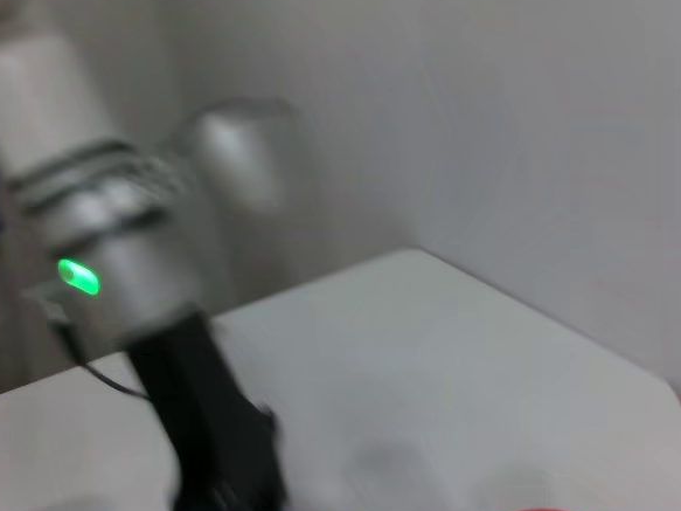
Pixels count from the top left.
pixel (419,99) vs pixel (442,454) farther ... pixel (419,99)
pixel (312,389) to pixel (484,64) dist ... 325 millimeters
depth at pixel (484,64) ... 630 millimeters
